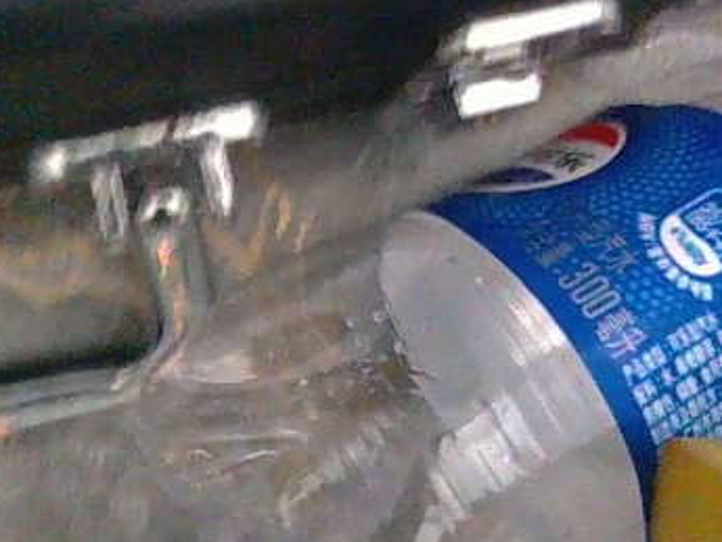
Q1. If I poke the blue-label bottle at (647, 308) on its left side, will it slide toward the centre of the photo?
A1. no

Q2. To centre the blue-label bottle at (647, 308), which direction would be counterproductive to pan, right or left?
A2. left

